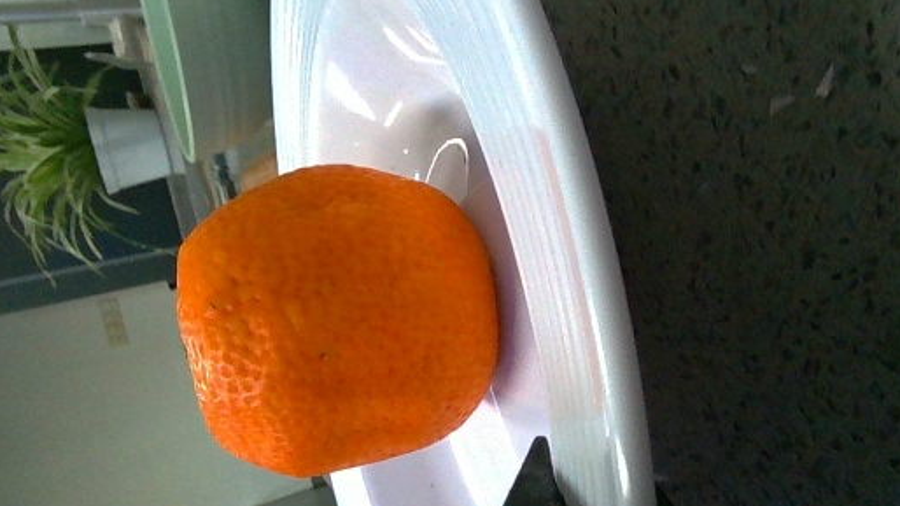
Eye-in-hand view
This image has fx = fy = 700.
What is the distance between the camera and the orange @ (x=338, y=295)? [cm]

Close to 13.1 centimeters.

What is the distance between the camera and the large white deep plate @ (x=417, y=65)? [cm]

Close to 16.1 centimeters.

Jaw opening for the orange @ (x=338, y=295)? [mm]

Looks like 64 millimeters.

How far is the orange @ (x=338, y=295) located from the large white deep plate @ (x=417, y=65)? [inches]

It's about 2.5 inches.

